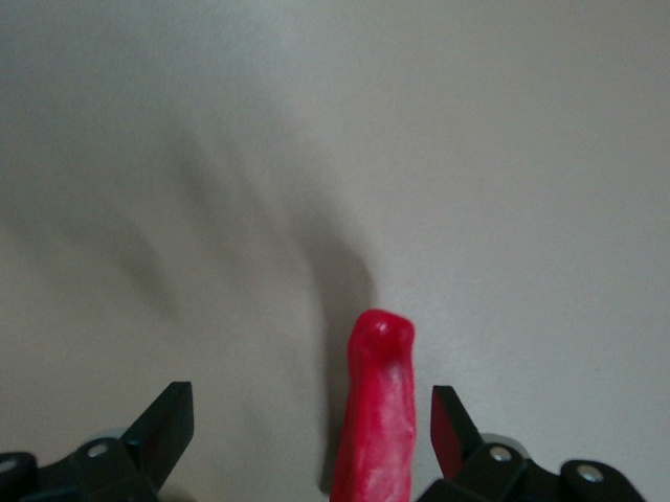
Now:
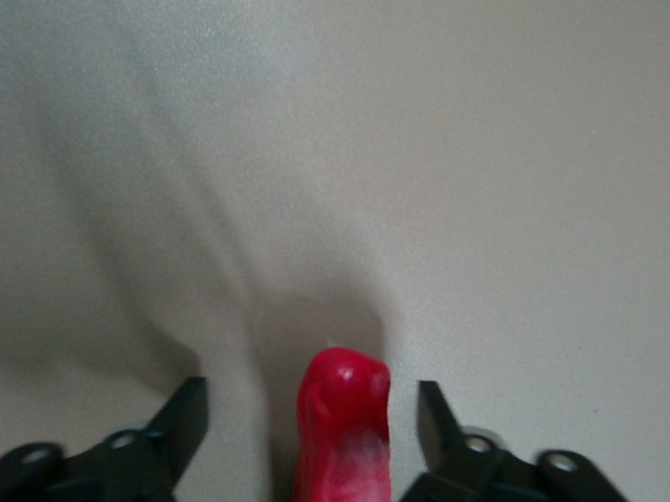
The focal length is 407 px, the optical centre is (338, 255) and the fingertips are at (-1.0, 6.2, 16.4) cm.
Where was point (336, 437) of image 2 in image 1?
[374, 370]
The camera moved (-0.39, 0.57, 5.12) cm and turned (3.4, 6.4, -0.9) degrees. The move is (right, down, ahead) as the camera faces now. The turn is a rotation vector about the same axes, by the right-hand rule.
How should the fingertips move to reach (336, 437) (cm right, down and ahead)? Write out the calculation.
Same point in image 1: (374, 370)
Lens distortion: small
With the camera's turn undone = (374, 370) rotated by (-3.4, -6.4, 0.9) degrees = (327, 396)
Disparity in y = 396 − 437 = -41 px
Pixels from centre = 396 − 255 = 141 px
Depth = (focal length × move down − pixels from centre × move ahead) ÷ disparity = (407 × 0.57 − 141 × 5.12) ÷ (-41) = (231.99 − 721.92) ÷ (-41) = -489.93 ÷ (-41) = 11.9 cm
Right of the camera = (x − centre x) × depth ÷ focal length = (336 − 338) × 11.9 ÷ 407 = -0.1 cm
Down from the camera = (y − centre y) × depth ÷ focal length = (437 − 255) × 11.9 ÷ 407 = 5.3 cm
From the fingertips = (right, down, depth) − fingertips = (-0.1, 5.3, 11.9) − (-1.0, 6.2, 16.4) = (0.9, -0.9, -4.5) cm
Is that point where the fingertips would close? maybe
